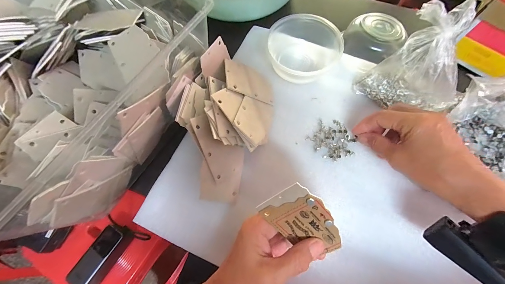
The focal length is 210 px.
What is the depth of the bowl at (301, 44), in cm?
33.4
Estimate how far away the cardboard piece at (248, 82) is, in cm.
31.5
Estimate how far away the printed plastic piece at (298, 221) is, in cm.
20.7
